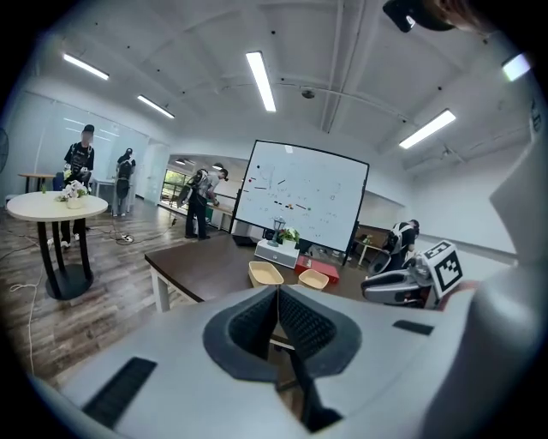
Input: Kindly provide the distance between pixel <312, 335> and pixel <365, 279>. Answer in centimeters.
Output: ~97 cm
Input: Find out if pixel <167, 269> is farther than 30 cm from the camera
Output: yes
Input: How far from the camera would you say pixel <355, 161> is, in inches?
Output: ~42 in
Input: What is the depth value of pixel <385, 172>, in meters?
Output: ~2.82 m
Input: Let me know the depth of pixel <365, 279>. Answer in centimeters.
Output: ~75 cm
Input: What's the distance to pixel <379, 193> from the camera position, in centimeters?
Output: ~290 cm
